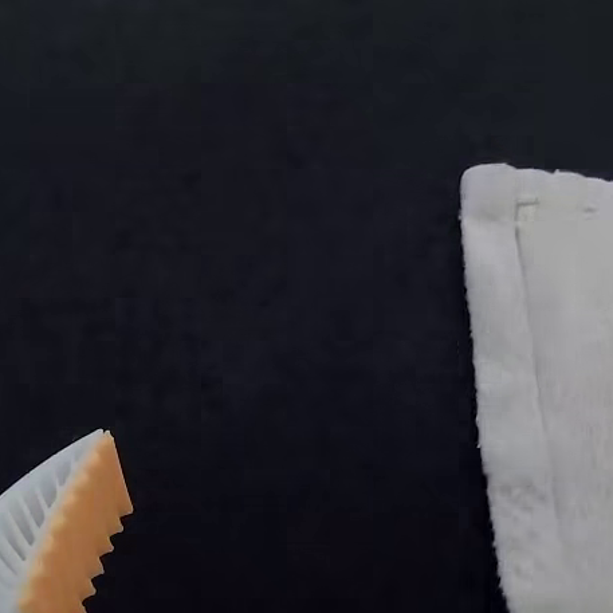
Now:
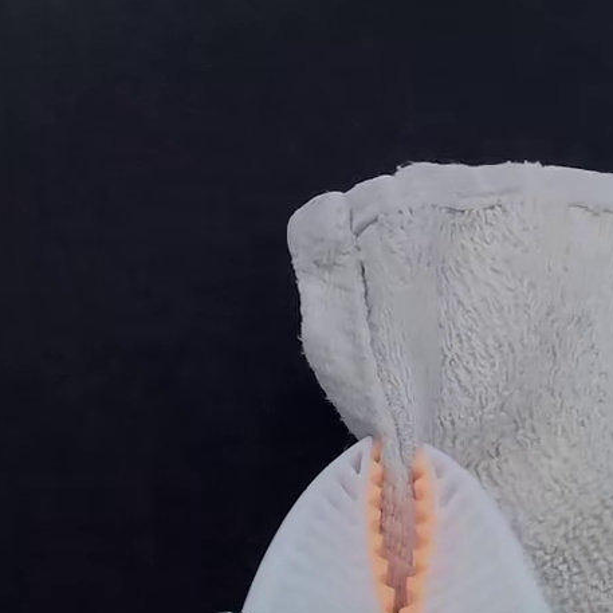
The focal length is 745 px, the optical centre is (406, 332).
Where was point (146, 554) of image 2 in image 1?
[307, 568]
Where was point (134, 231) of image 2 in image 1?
[323, 224]
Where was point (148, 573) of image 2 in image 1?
[306, 588]
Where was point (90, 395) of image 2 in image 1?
[259, 388]
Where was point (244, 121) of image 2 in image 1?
[444, 135]
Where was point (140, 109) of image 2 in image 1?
[330, 102]
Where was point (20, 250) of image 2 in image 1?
[185, 221]
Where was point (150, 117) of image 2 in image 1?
[342, 112]
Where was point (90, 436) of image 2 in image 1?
[255, 432]
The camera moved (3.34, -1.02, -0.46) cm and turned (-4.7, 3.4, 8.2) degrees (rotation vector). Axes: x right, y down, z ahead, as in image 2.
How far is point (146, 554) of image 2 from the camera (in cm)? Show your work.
In image 1: (307, 568)
Lens distortion: too large to triangulate
Depth by eye ≈ 14.1 cm
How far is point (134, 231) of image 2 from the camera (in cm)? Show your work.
In image 1: (323, 224)
Lens distortion: too large to triangulate
Depth by eye ≈ 17.1 cm
